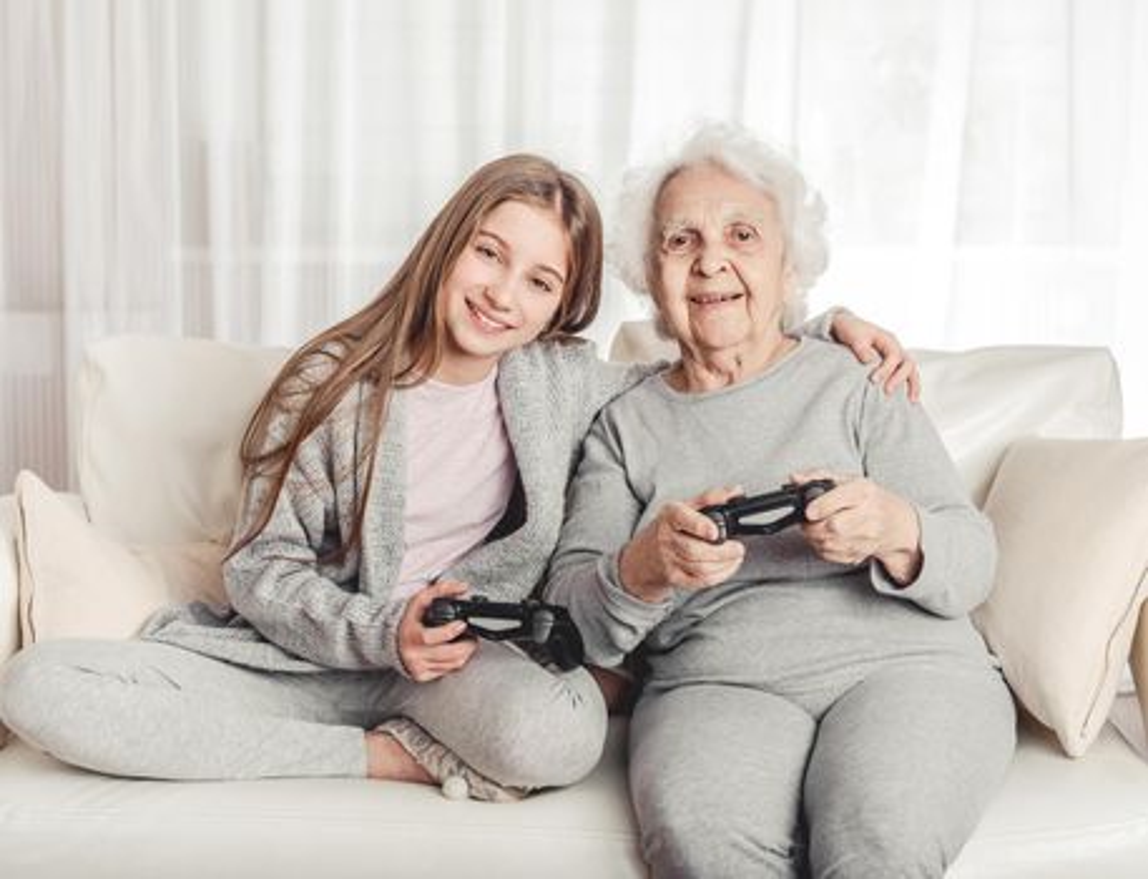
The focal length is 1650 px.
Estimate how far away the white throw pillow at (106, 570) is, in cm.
189.6
